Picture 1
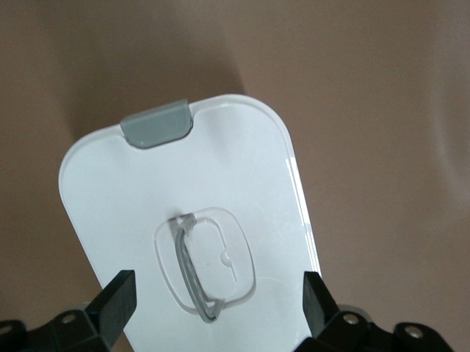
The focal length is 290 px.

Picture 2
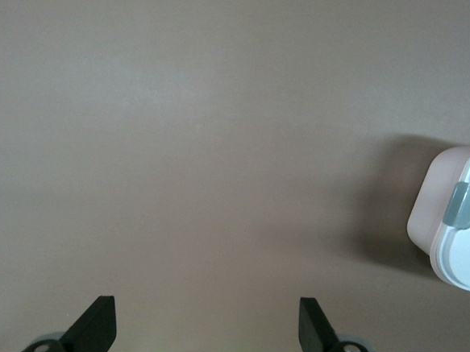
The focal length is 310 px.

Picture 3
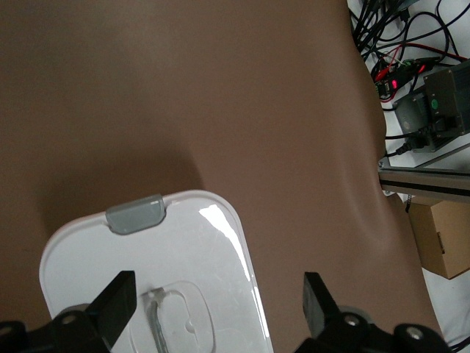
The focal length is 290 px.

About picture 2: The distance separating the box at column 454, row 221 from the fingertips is 43.5 cm.
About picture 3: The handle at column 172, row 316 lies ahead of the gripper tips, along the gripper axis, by 18.1 cm.
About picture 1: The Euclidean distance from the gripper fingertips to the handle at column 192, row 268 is 14.2 cm.
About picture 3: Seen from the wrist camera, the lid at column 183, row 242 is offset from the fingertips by 5.6 cm left.
